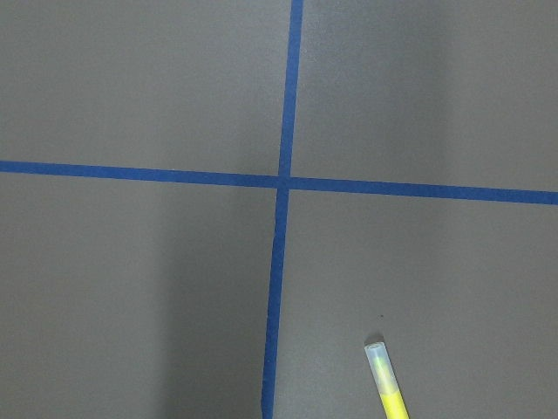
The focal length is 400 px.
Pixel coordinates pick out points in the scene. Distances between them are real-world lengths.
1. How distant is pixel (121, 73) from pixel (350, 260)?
25.3 cm
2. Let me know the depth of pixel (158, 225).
33.9 cm
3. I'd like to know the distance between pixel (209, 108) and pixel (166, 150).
5.1 cm
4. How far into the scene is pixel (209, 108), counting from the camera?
34.1 cm
